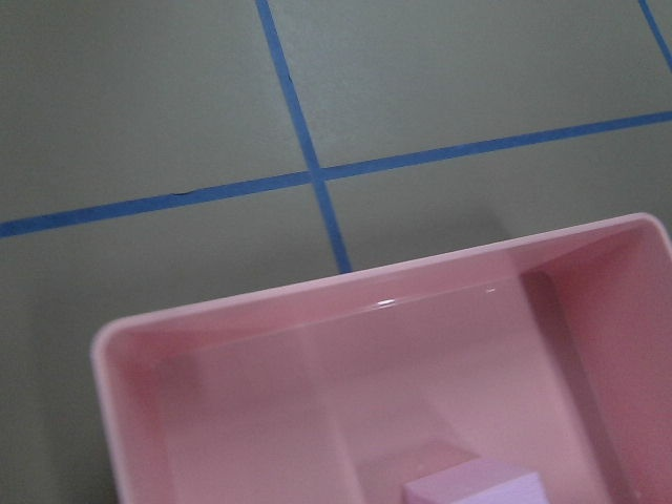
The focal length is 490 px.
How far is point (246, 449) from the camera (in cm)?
30.5
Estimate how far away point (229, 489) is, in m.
0.297
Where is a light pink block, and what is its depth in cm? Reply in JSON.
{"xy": [481, 480], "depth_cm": 28.2}
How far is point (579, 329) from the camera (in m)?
0.369
